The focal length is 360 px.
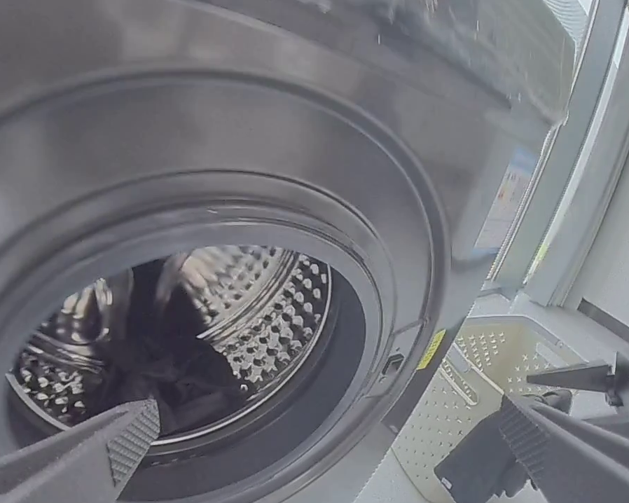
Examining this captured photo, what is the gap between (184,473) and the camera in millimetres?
339

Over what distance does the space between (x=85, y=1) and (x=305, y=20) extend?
95 mm

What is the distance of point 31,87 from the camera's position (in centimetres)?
11.1

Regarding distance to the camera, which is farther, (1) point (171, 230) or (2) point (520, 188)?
(2) point (520, 188)

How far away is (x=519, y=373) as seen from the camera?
882mm

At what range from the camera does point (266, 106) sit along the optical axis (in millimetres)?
168

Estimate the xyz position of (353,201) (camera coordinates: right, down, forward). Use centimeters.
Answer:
(2.5, -3.2, 23.4)

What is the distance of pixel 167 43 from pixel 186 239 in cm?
9.6

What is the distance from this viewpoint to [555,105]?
0.287m

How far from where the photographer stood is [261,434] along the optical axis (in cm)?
38.4

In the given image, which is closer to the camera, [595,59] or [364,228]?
[364,228]

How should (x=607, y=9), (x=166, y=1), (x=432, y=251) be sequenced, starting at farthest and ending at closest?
(x=607, y=9), (x=432, y=251), (x=166, y=1)

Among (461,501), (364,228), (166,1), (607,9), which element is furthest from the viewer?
(607,9)

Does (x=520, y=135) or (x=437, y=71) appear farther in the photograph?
(x=520, y=135)

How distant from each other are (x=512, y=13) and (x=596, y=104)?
1.926m

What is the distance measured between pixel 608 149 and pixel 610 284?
82.0 centimetres

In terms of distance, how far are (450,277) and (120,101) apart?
0.310 m

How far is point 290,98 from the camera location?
0.171 metres

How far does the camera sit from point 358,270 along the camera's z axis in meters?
0.267

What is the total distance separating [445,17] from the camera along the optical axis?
179 mm

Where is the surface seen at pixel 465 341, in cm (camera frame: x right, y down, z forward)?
(35.7, 21.8, 82.3)

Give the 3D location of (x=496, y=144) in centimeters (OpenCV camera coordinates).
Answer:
(15.3, -8.8, 27.6)
